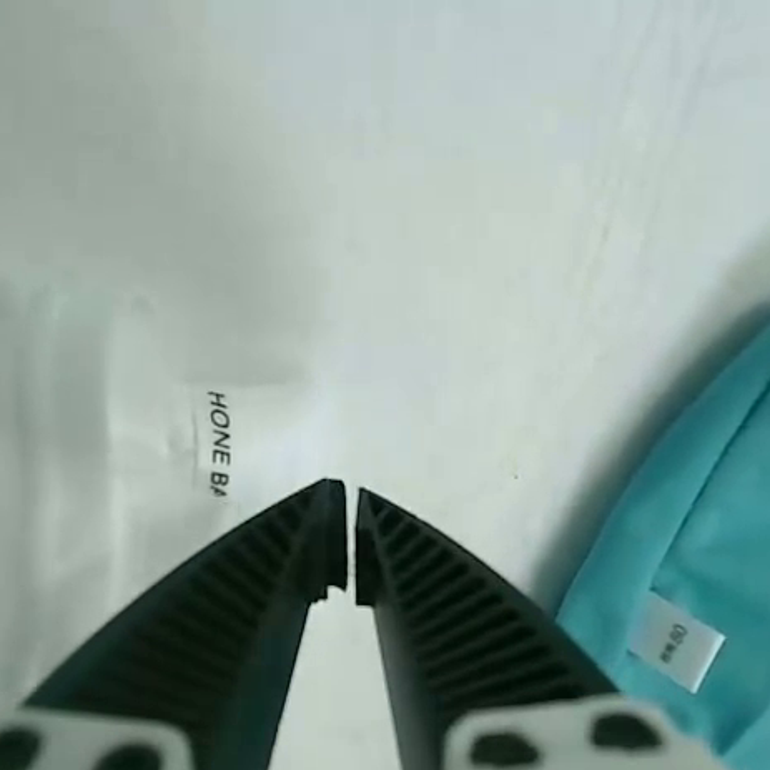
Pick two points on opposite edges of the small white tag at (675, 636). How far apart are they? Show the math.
True span ≈ 1.3 cm
Edges: (656, 667), (690, 614)
Apparent span = √((690 − 656)² + (667 − 614)²) = 63 px
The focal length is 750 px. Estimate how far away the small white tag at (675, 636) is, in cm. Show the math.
Distance from the camera = focal length × true span ÷ apparent span = 750 × 1.3 ÷ 63 = 15.5 cm
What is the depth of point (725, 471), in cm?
14.5
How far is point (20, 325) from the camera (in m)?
0.152
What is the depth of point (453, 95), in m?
0.142
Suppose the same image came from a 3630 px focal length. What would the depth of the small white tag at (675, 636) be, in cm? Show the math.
Distance from the camera = focal length × true span ÷ apparent span = 3630 × 1.3 ÷ 63 = 74.9 cm
